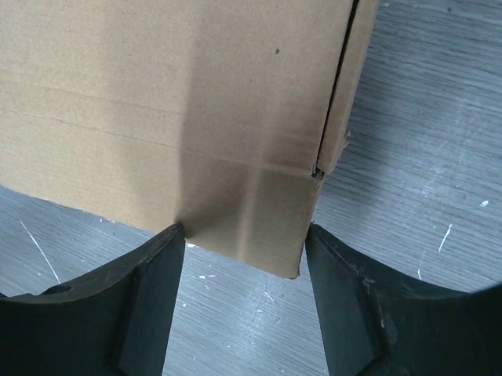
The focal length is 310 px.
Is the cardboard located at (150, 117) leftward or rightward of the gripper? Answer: From the hand's current position, the cardboard located at (150, 117) is to the left.
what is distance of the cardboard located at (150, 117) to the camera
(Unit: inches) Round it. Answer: From the viewpoint of this photo, the cardboard located at (150, 117) is 5 inches away.
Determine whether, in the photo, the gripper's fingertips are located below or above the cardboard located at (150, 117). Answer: The gripper's fingertips appear below the cardboard located at (150, 117) in the photo.
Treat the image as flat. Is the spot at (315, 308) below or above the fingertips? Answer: In the image, the spot at (315, 308) is below the fingertips.
